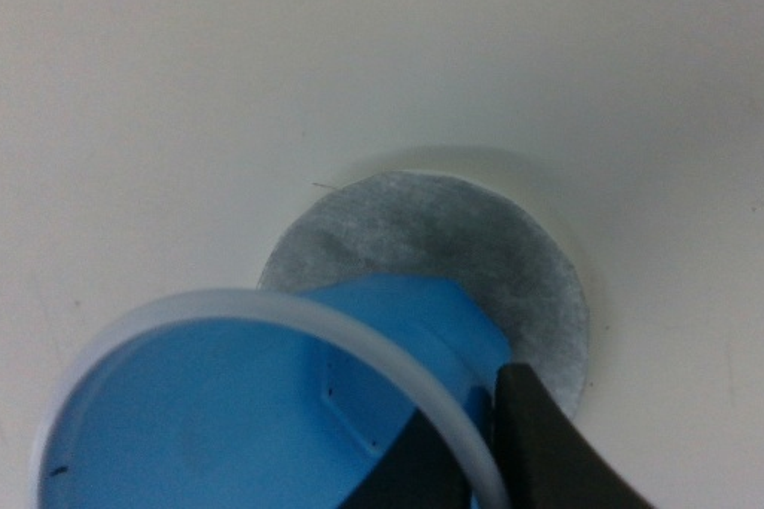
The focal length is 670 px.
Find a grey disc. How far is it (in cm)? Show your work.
Location: (460, 264)
Edge pixels: (307, 210), (589, 328)
Apparent span = sqrt((589 - 307)^2 + (328 - 210)^2) = 306 px
Physical span: about 8.0 cm
Distance from the camera = focal length * physical span / apparent span = 670 * 8.0 / 306 = 17.5 cm
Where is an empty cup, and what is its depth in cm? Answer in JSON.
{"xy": [267, 405], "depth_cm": 17.4}
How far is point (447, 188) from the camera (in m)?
0.173
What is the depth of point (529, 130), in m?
0.172
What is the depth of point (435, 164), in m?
0.174
